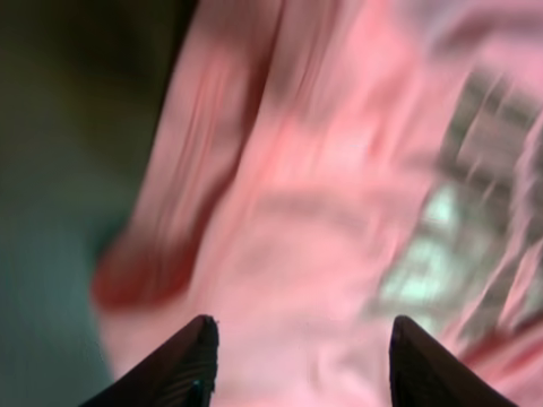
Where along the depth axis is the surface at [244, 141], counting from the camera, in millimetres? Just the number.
170

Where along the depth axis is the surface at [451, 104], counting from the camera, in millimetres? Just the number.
201

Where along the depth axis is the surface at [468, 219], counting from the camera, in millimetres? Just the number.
229

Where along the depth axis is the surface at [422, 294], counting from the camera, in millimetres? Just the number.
234

